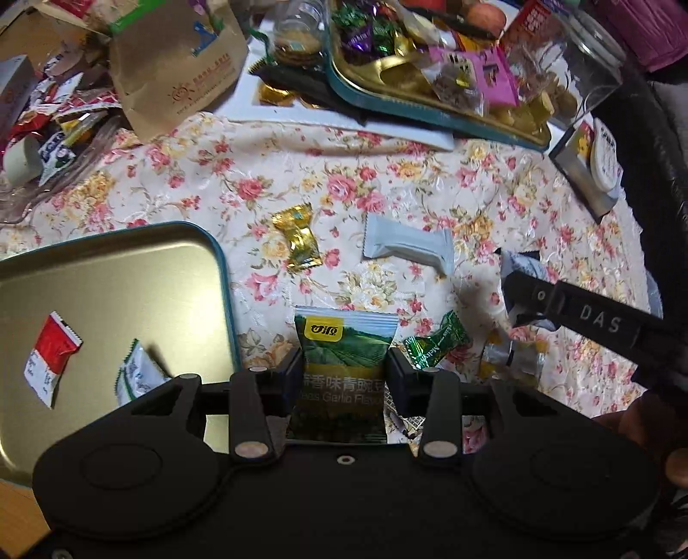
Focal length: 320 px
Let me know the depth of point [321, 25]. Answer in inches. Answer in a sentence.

Point [321, 25] lies at roughly 10.9 inches from the camera.

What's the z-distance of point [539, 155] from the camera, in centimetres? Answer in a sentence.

Point [539, 155] has a depth from the camera of 32.3 centimetres.

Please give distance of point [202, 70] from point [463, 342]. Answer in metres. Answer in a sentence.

Measured point to point, point [202, 70] and point [463, 342] are 0.348 metres apart.

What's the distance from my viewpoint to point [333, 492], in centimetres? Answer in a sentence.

From the viewpoint of this photo, point [333, 492] is 4.9 centimetres away.

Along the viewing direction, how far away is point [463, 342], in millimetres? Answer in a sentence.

Looking through the camera, point [463, 342] is about 266 millimetres away.

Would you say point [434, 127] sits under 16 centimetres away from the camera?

no

